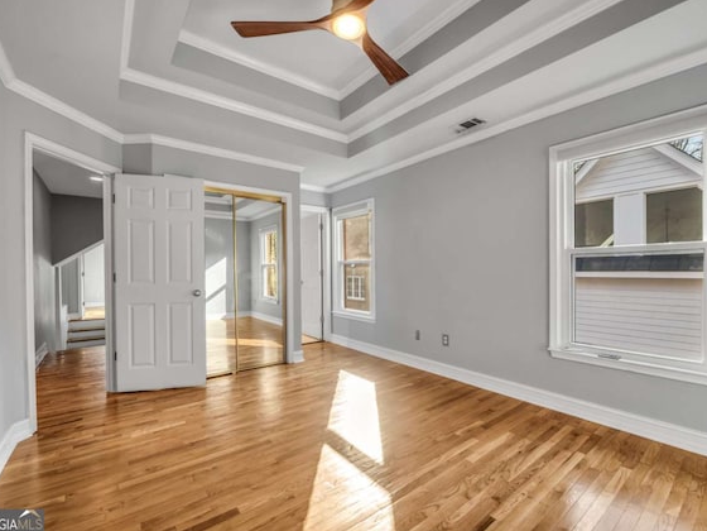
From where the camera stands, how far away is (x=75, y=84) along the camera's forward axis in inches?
99.5

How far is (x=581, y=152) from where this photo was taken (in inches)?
104

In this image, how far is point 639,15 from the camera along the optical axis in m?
1.84

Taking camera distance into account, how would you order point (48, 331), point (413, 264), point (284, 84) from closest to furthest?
point (284, 84), point (413, 264), point (48, 331)

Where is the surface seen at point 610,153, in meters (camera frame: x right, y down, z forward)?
(1.98, -0.86, 2.54)

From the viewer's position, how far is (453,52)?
2.49 m

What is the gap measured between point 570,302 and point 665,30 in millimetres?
1890

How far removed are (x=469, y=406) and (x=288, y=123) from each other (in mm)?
3250

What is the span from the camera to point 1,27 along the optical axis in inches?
76.8

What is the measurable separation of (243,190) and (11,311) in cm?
229

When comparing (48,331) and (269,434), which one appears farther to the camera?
(48,331)

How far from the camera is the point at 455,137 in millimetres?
3505

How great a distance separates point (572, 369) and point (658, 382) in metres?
0.55

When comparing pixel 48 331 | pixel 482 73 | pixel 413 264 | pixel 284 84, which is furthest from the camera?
pixel 48 331

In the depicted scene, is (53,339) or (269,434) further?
(53,339)

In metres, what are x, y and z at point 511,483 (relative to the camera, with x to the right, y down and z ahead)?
(0.90, 1.23, 1.89)

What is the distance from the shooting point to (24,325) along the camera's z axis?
256cm

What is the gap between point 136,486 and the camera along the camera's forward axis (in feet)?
6.42

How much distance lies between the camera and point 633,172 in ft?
8.18

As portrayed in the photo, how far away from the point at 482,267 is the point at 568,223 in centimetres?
86

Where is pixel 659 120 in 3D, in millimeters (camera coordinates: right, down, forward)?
(2100, -991, 2249)

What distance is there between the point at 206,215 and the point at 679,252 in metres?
4.26

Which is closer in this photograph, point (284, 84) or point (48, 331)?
point (284, 84)
